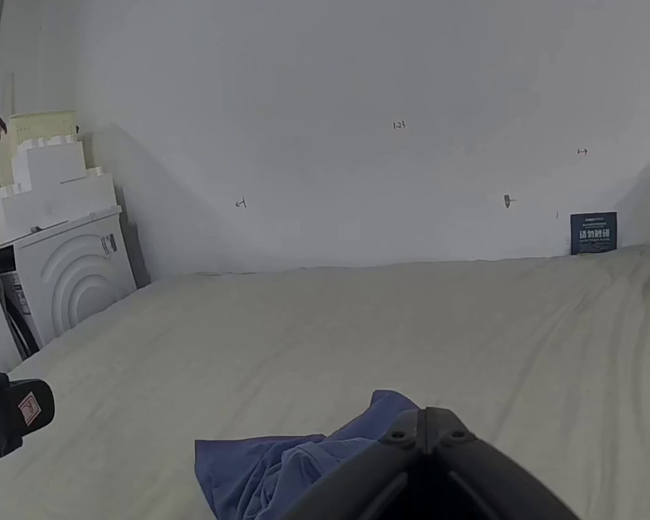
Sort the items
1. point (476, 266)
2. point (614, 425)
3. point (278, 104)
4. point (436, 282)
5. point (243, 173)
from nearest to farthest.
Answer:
1. point (614, 425)
2. point (436, 282)
3. point (476, 266)
4. point (278, 104)
5. point (243, 173)

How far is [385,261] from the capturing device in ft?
4.28

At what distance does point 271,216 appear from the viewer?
1.41m

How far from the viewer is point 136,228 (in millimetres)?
1682

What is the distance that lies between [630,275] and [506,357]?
483 mm

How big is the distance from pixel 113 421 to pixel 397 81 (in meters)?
1.20

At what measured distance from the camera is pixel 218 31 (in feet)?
4.18

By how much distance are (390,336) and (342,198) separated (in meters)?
0.68

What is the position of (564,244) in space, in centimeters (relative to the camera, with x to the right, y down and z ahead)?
(80.1, -5.6, 107.0)

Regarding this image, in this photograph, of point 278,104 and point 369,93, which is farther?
point 278,104

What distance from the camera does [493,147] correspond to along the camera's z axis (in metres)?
1.07

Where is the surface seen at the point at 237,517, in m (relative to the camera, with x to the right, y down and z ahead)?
(-0.120, 0.292, 0.365)

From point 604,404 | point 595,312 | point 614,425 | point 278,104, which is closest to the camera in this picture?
point 614,425

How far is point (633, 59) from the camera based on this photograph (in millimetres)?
804

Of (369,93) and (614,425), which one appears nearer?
(614,425)

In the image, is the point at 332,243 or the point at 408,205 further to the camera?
the point at 332,243

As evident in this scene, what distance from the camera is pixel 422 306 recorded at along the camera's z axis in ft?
2.75

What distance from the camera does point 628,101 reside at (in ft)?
2.81

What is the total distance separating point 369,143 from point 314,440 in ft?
3.23

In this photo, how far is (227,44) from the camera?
1277 mm

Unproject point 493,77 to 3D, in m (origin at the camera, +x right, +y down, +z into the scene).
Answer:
(0.508, -0.595, 1.009)

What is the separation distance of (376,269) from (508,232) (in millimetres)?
465

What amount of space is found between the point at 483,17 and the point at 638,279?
3.083 ft
